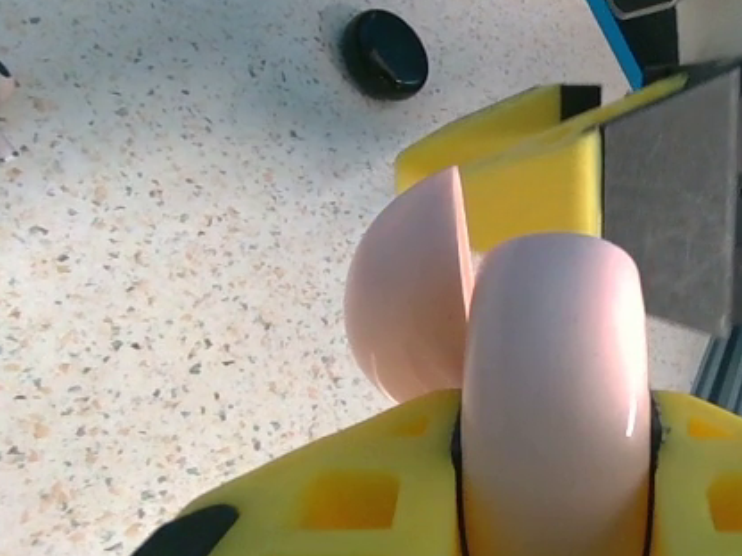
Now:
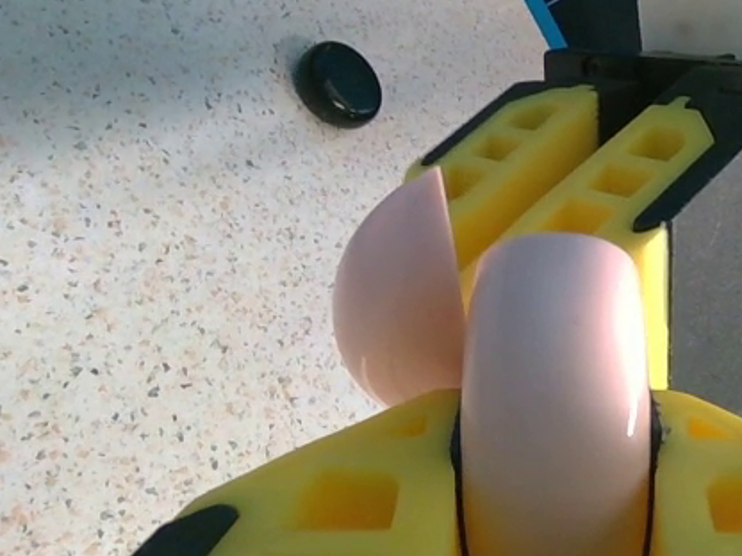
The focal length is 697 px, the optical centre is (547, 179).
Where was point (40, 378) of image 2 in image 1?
[80, 352]
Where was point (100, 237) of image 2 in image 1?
[142, 207]
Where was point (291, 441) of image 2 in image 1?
[334, 422]
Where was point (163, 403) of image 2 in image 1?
[205, 380]
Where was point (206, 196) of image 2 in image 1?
[249, 167]
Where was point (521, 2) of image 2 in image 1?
out of view
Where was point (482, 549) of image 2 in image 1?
on the gripper
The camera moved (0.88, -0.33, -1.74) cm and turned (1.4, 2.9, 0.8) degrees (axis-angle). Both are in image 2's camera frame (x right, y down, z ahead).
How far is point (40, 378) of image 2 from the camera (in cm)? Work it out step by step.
Match in image 1: (80, 352)
Lens distortion: too large to triangulate
Depth ≈ 21.7 cm
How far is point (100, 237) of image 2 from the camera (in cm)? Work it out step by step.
Match in image 1: (142, 207)
Lens distortion: small
Without the rotation = (142, 207) rotated by (-1.4, -2.9, -0.8) degrees = (93, 231)
Shift in x = 93 − 100 = -7 px, too small to triangulate
Depth ≈ 25.0 cm
